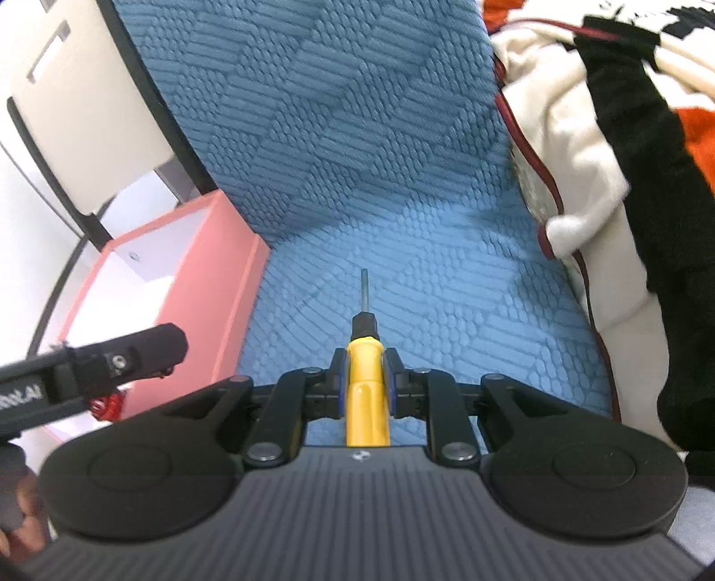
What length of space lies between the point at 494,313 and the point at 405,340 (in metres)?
0.087

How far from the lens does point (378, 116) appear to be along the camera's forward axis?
0.331 m

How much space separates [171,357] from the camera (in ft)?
0.409

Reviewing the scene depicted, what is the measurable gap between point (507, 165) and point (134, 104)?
483mm

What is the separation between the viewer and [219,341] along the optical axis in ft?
1.090

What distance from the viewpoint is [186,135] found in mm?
331

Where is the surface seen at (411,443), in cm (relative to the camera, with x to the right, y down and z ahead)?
(3.9, 13.4, 24.2)

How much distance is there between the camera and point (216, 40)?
25.9 centimetres

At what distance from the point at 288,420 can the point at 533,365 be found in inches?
9.50

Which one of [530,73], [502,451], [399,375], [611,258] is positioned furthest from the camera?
[530,73]

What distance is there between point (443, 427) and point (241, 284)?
36.2cm

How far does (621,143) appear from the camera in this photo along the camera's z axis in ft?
0.529

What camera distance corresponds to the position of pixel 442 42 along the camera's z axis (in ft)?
0.864

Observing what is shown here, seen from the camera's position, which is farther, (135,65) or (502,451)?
(135,65)

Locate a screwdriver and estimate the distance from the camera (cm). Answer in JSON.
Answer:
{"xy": [365, 389], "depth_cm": 12.4}

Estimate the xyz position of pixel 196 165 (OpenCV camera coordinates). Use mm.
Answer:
(-219, -148, 382)

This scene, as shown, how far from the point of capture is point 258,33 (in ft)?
0.852

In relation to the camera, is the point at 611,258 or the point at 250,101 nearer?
the point at 611,258
